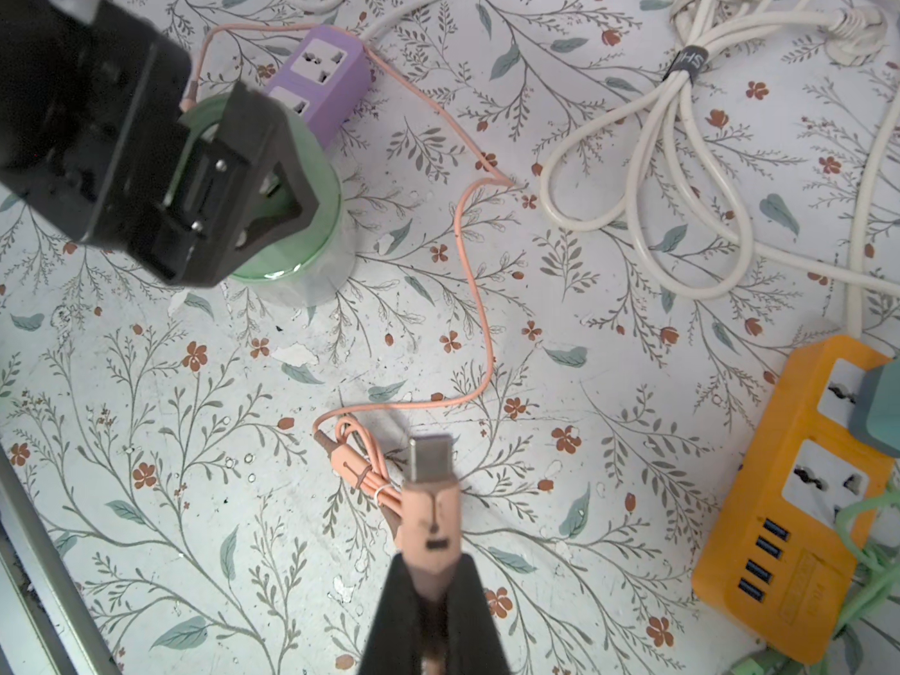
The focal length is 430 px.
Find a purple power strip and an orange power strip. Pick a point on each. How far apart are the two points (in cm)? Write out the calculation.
Purple power strip: at (320, 81), depth: about 32.5 cm
Orange power strip: at (774, 571), depth: about 21.5 cm
Difference across the image: about 38.6 cm
Depth difference = 32.5 - 21.5 = 11.0 cm
Distance = sqrt(difference across the image^2 + depth difference^2) = sqrt(38.6^2 + 11.0^2) = 40.1 cm
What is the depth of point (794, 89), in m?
0.328
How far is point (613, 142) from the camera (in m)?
0.327
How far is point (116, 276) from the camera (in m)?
0.327
